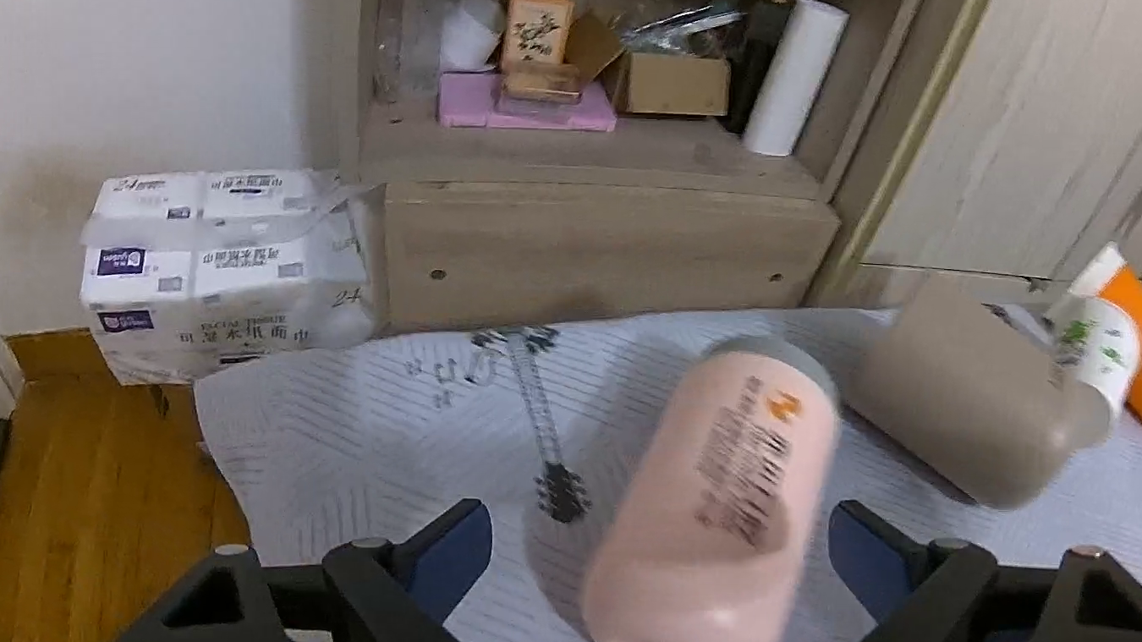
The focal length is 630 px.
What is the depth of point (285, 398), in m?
0.221
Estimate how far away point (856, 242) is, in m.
0.636
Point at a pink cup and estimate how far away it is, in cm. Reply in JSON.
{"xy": [719, 504], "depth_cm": 17.0}
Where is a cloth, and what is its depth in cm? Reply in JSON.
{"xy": [351, 432], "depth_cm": 21.8}
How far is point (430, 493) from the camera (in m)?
0.211
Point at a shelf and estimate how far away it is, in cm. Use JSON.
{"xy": [596, 187], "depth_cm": 54.2}
